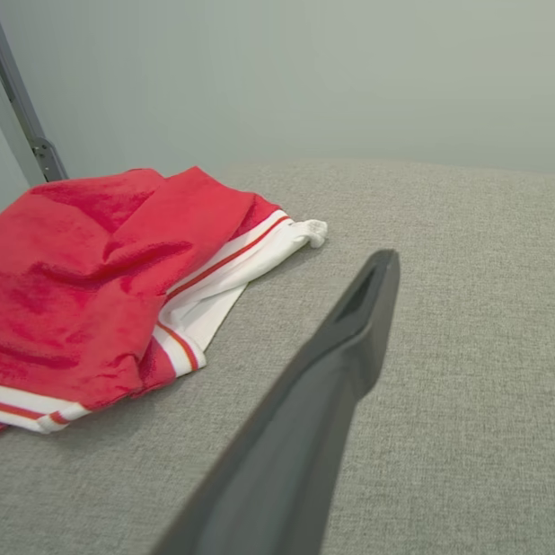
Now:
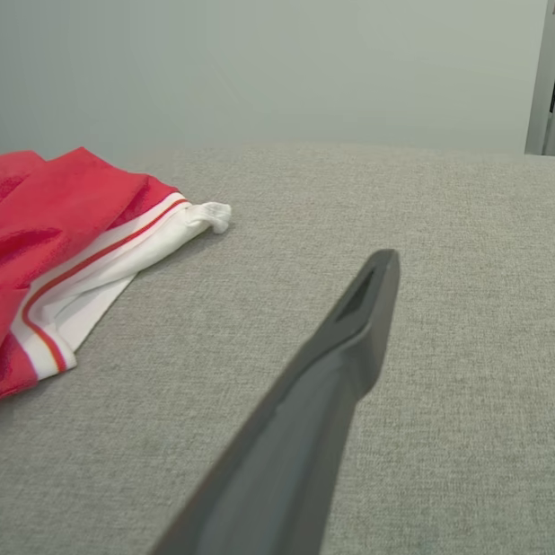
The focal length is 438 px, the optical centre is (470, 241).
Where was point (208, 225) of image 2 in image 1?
[308, 240]
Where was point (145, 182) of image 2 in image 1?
[253, 200]
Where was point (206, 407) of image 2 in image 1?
hidden
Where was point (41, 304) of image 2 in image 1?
[170, 309]
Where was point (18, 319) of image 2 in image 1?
[156, 322]
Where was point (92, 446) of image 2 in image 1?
[229, 438]
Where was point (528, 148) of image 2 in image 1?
out of view
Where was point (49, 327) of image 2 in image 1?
[179, 329]
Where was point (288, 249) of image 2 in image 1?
hidden
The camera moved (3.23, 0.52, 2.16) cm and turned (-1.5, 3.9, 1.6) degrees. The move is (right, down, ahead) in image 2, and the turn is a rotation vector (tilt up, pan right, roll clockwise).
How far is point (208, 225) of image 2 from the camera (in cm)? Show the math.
Same point in image 1: (308, 240)
Lens distortion: small
With the camera's turn undone = (308, 240) rotated by (1.5, -3.9, -1.6) degrees = (273, 233)
Disparity in x = 273 - 208 = 65 px
Pixels from centre = 273 - 470 = -197 px
Depth = (focal length * move right - pixels from centre * move ahead) / disparity = (438 * 3.23 - (-197) * 2.16) / 65 = (1414.74 - (-425.52)) / 65 = 1840.26 / 65 = 28.3 cm
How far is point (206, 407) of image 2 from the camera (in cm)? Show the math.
Same point in image 1: hidden, so can't triangulate
Depth ≈ 19.1 cm
